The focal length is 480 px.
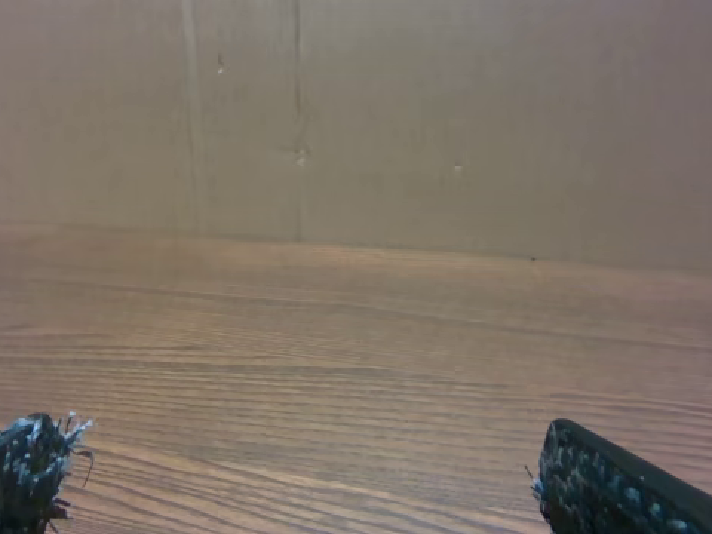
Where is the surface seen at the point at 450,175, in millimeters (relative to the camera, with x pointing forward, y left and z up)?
(592, -111, 110)

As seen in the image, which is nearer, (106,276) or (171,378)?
(171,378)

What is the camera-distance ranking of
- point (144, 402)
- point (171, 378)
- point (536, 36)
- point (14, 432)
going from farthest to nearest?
point (536, 36) > point (171, 378) > point (144, 402) > point (14, 432)

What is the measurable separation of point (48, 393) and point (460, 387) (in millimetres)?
331

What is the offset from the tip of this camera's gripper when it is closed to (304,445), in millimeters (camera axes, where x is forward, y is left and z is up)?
(236, 26, -89)

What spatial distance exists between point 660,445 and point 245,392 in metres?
0.296

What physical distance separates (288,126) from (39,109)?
0.361m

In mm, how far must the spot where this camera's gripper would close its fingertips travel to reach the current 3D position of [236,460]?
250

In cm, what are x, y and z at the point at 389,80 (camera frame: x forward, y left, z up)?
(55.9, -3.7, 21.4)

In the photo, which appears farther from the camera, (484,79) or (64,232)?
(64,232)

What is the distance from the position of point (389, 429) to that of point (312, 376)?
0.269ft

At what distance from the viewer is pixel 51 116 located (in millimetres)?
629

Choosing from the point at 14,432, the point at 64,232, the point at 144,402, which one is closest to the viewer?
the point at 14,432

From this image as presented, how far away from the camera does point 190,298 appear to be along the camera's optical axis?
0.507 meters

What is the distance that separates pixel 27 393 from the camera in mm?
362

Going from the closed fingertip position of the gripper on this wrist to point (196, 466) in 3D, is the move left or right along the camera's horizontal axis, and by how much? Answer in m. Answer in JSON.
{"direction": "left", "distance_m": 0.096}

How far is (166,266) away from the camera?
57.4 cm

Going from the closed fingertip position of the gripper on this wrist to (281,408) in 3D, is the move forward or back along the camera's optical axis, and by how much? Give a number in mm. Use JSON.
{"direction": "forward", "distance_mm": 268}

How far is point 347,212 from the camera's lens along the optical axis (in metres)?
0.628

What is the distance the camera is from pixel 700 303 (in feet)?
1.730

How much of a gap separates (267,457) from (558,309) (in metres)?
0.333

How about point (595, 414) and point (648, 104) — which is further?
point (648, 104)

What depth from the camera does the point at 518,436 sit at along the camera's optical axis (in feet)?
1.141

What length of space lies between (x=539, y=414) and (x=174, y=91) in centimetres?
54.5

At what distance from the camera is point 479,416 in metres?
0.364

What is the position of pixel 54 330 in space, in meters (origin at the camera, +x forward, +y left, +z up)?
(0.443, 0.295, -0.062)

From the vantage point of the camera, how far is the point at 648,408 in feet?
1.244
